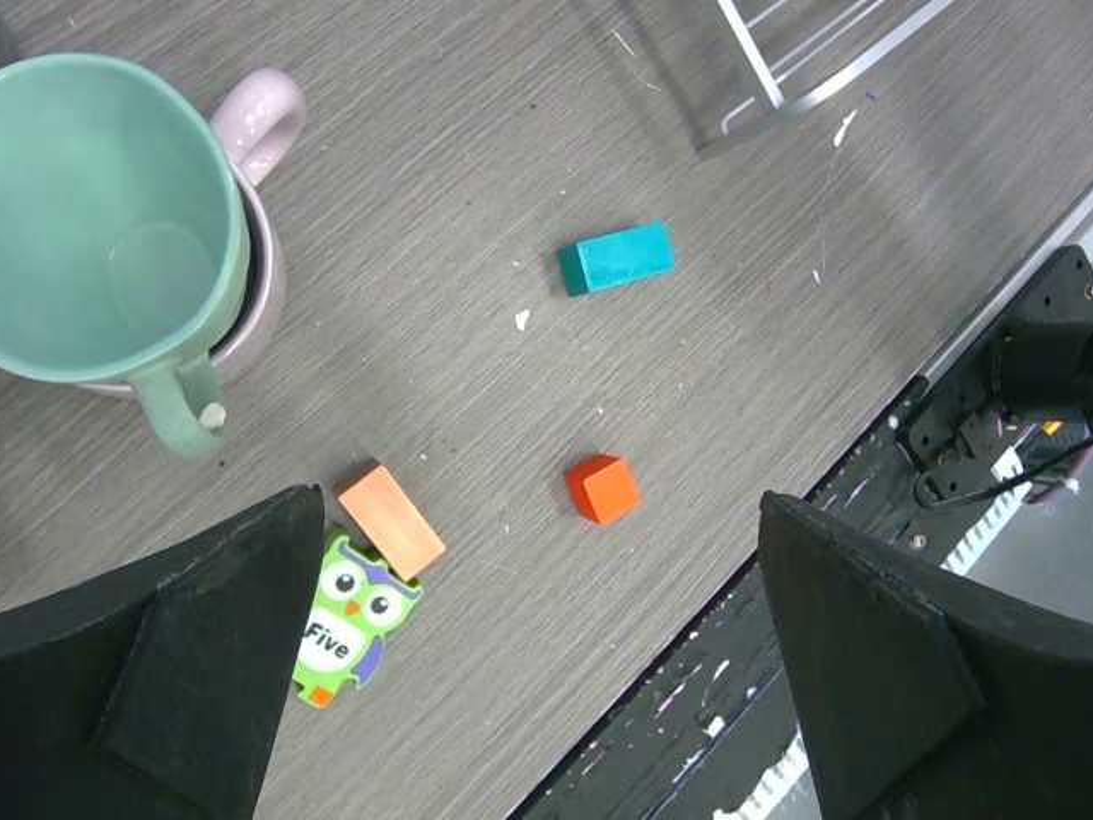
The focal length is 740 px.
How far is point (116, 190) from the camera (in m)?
0.239
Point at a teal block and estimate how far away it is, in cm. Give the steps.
Location: (608, 260)
Edge pixels: (564, 272), (670, 246)
Apparent size = √((670 − 564)² + (272 − 246)²) = 109 px
Actual size ≈ 5.5 cm
Depth = focal length × actual size / apparent size = 740 × 5.5 / 109 = 37.3 cm
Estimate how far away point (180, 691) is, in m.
0.092
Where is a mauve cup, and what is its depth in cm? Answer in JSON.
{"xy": [257, 123], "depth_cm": 24.9}
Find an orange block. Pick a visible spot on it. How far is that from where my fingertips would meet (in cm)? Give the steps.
Where the fingertips would meet: at (539, 503), depth ≈ 14.9 cm
Orange block: at (598, 479), depth ≈ 36.1 cm
Forward = object depth − fingertip depth = 36.1 − 14.9 = 21.2 cm
Right of the fingertips ≈ 2.6 cm
Down from the fingertips ≈ 1.4 cm
Straight-line distance = √(forward² + right² + down²) = √(21.2² + 2.6² + 1.4²) = 21.4 cm
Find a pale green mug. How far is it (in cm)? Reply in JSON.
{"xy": [70, 214], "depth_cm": 23.4}
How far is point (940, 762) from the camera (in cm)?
8.0
